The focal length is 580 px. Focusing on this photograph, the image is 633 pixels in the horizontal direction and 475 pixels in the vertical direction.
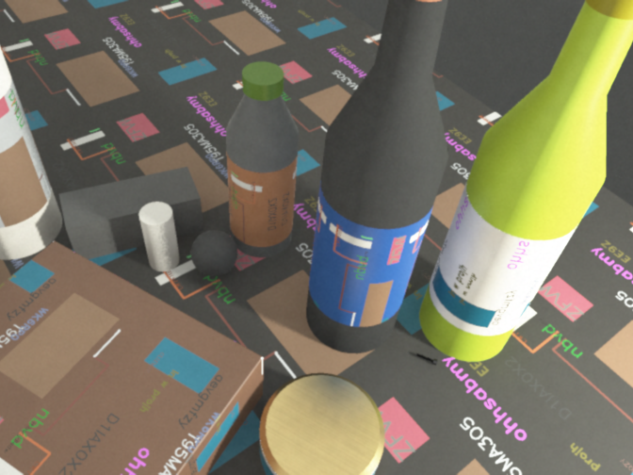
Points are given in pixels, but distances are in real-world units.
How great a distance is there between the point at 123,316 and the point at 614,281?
43.5cm

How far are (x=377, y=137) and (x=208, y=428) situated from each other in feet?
0.672

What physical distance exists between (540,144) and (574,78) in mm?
39

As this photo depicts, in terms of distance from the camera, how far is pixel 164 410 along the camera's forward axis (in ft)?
1.204

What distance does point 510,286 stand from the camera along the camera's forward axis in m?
0.397

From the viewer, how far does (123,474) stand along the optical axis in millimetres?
339

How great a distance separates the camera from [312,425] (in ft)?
1.284

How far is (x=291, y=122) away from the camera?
44.6 centimetres

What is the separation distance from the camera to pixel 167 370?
1.263 feet

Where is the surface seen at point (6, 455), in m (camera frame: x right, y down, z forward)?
(-0.182, 0.128, 0.341)

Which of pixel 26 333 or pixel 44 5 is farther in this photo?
pixel 44 5

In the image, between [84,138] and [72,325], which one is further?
[84,138]

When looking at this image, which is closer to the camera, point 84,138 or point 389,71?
point 389,71

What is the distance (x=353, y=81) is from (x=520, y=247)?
0.420 meters

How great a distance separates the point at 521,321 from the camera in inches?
19.84

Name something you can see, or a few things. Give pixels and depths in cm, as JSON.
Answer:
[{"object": "can", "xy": [320, 428], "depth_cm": 39.0}, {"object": "cylinder", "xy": [159, 236], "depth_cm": 47.5}, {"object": "bottle", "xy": [262, 164], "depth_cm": 44.5}, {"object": "ball", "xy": [214, 253], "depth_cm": 48.3}]

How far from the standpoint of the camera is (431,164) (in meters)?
0.334

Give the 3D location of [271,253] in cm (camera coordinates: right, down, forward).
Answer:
(-4.0, 1.4, 52.7)
